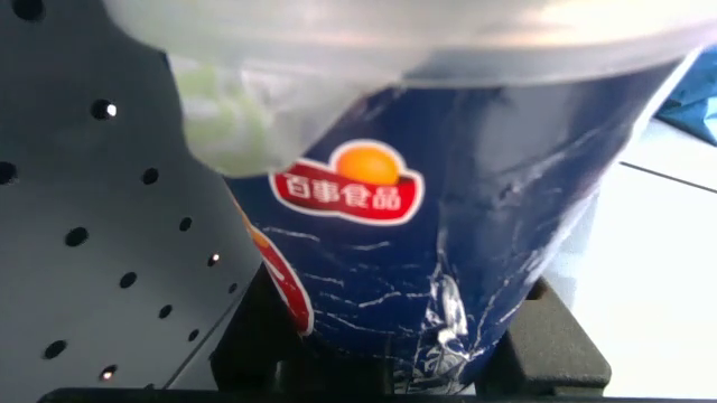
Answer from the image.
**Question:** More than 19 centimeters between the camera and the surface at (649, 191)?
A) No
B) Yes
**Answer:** B) Yes

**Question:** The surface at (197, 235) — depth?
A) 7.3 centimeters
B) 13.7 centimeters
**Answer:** B) 13.7 centimeters

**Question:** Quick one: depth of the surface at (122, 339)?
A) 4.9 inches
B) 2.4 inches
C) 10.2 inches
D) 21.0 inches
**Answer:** A) 4.9 inches

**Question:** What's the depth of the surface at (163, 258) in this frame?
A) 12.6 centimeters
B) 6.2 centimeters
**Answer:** A) 12.6 centimeters

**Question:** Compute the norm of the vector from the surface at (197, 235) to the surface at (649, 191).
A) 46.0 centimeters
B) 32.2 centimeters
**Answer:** B) 32.2 centimeters

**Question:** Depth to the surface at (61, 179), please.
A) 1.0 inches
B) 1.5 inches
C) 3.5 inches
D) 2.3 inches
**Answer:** C) 3.5 inches

